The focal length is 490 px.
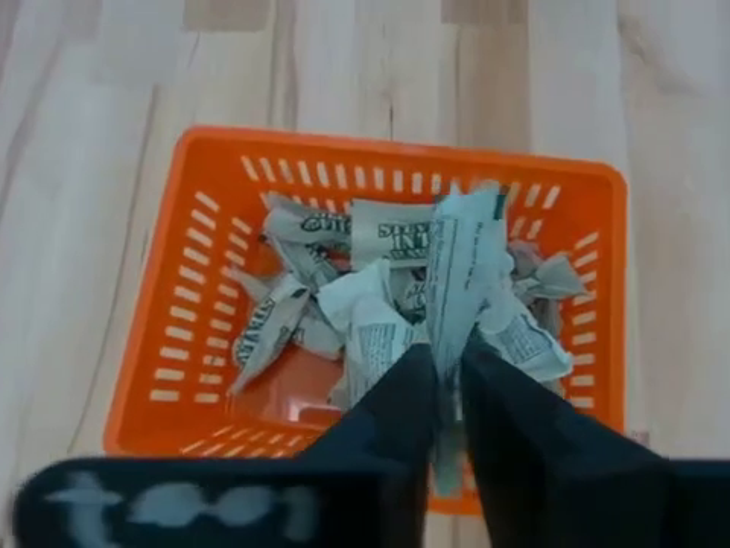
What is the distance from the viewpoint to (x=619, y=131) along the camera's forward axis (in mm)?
222

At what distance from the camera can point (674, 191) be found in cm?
21.2

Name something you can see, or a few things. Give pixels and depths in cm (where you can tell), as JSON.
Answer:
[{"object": "single packet", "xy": [447, 323]}, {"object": "bin", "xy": [206, 229], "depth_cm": 18.8}]

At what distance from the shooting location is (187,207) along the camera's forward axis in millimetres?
177

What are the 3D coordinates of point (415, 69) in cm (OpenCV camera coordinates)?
(2.5, -10.0, 24.0)

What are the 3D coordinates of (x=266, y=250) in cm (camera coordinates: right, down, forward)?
(-4.2, -1.0, 21.9)

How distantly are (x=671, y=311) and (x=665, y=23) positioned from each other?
0.483ft

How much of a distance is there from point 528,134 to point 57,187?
0.22m

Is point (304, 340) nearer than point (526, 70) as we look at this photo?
Yes

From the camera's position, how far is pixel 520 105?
9.05 inches

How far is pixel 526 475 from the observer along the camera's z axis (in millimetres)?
62

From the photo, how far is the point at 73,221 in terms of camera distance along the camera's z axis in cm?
23.7

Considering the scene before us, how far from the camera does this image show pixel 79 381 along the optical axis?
0.22m

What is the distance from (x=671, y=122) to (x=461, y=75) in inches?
4.01

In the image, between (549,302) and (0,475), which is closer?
(549,302)

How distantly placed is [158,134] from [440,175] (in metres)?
0.15

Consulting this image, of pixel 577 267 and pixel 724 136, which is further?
pixel 724 136

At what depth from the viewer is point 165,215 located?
0.17m
